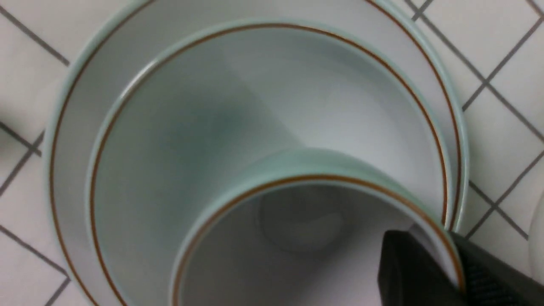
From the camera, how far is the point at (103, 179), in cm? Round it. Just the number.
Answer:
17
What is the distance between the camera and the point at (12, 96), in cm? Round it. Just the number.
Answer:
17
the point at (150, 108) further than 40 centimetres from cam
Answer:
No.
The point at (258, 145) or the point at (415, 266), farther from camera?
Answer:
point at (258, 145)
how far is it the point at (258, 145) to the point at (23, 266)
[cm] Round it. Just the number.
Answer:
12
Please give distance of the point at (103, 179) from the point at (455, 85). [cm] Round it. Just the number.
Answer:
17
is the camera less than 35 centimetres away from the point at (23, 266)
Answer:
Yes.
What's the depth to the point at (455, 85), in cm? Round it. Just the number.
Answer:
19
